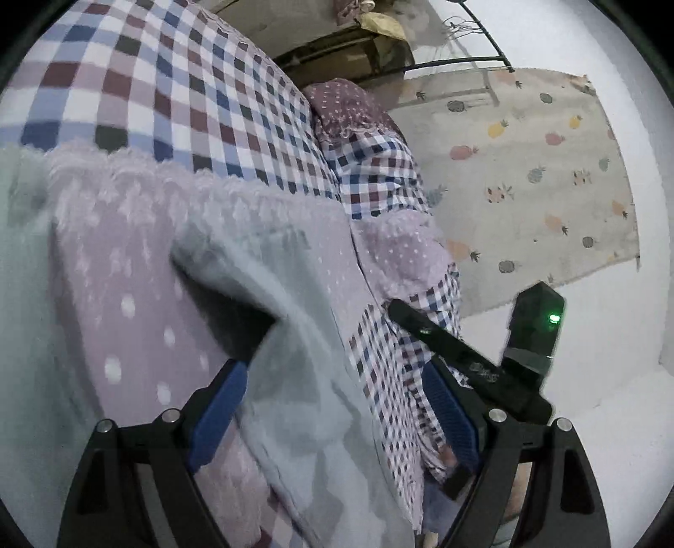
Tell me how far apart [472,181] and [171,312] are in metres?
1.225

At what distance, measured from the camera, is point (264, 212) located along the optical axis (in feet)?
0.814

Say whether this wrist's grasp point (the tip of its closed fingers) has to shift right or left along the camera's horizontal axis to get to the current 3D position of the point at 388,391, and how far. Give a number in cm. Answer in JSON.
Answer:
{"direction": "right", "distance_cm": 13.0}

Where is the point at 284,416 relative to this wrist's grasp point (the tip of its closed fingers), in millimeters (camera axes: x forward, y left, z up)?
(60, 39, -66)

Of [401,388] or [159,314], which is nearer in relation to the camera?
[159,314]

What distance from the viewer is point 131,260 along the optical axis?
99 mm

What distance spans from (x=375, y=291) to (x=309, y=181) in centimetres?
33.1

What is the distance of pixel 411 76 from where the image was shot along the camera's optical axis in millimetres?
873

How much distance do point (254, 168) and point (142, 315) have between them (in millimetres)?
202

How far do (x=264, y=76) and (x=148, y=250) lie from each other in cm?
37.4

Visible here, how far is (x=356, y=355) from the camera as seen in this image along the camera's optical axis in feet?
1.348

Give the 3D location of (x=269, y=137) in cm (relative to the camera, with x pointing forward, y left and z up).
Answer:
(28.9, 8.3, 20.2)

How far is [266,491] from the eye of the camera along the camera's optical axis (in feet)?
0.449

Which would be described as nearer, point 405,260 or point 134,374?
point 134,374

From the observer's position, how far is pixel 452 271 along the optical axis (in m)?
0.795

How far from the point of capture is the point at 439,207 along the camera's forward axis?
1053 mm

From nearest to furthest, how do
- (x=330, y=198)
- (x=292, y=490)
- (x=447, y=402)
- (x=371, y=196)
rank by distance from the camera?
(x=447, y=402), (x=292, y=490), (x=330, y=198), (x=371, y=196)

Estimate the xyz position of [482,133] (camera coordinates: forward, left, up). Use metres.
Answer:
(0.881, -0.693, 0.729)

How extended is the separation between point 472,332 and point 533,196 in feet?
2.495

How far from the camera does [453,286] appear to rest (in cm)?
77.6

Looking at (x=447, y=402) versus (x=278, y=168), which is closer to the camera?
(x=447, y=402)

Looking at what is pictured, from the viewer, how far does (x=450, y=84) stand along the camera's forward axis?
0.837 m

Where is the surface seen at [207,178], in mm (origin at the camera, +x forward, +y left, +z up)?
(170, 97, 88)

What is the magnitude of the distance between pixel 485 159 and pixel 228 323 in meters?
1.247

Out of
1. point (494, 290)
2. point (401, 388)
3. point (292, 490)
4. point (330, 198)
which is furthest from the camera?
point (494, 290)

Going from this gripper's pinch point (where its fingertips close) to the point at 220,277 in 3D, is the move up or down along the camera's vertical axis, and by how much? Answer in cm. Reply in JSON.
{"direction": "up", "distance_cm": 4.3}

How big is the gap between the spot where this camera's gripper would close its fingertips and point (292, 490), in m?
0.133
